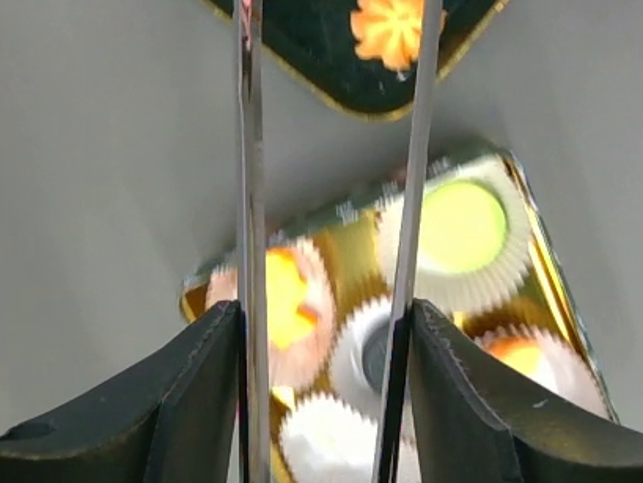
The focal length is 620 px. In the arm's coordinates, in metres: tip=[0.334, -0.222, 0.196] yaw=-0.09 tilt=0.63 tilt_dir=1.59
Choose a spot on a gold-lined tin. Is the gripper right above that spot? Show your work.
Gold-lined tin: at (340, 228)
Going straight down, the gripper lands at: (349, 211)
Error right in the picture ≈ -0.005 m
Error up in the picture ≈ -0.013 m
Picture right, in the arm's axes = (cos(yaw), sin(yaw)) = (cos(-0.09), sin(-0.09)) = (0.996, -0.090)
Picture up, in the arm's axes = (-sin(yaw), cos(yaw)) = (0.090, 0.996)
Move = error right × picture right + error up × picture up = -0.005 × (0.996, -0.090) + (-0.013) × (0.090, 0.996) = (-0.006, -0.012) m
Target = tip + move = (0.334, -0.222) + (-0.006, -0.012) = (0.328, -0.234) m
Distance to move = √((-0.006)² + (-0.012)²) = 0.013 m
Lined up (within 0.02 m)? 0.013 < 0.02, so yes
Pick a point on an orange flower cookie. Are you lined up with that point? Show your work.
Orange flower cookie: at (385, 27)
Going straight down, the gripper lands at: (349, 211)
Error right in the picture ≈ 0.015 m
Error up in the picture ≈ 0.080 m
Picture right, in the arm's axes = (cos(yaw), sin(yaw)) = (cos(-0.09), sin(-0.09)) = (0.996, -0.090)
Picture up, in the arm's axes = (-sin(yaw), cos(yaw)) = (0.090, 0.996)
Move = error right × picture right + error up × picture up = 0.015 × (0.996, -0.090) + 0.080 × (0.090, 0.996) = (0.022, 0.078) m
Target = tip + move = (0.334, -0.222) + (0.022, 0.078) = (0.356, -0.144) m
Distance to move = √(0.022² + 0.078²) = 0.081 m
Lined up (within 0.02 m)? 0.081 ≥ 0.02, so no
